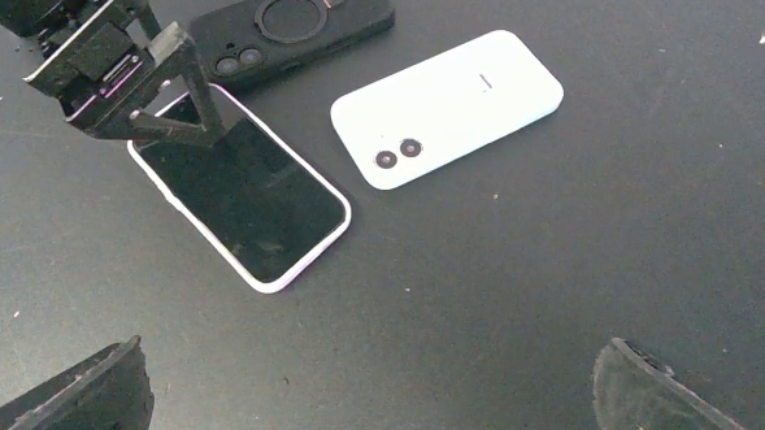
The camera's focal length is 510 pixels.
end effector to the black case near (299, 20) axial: 33.0cm
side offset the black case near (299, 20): 5.3cm to the left
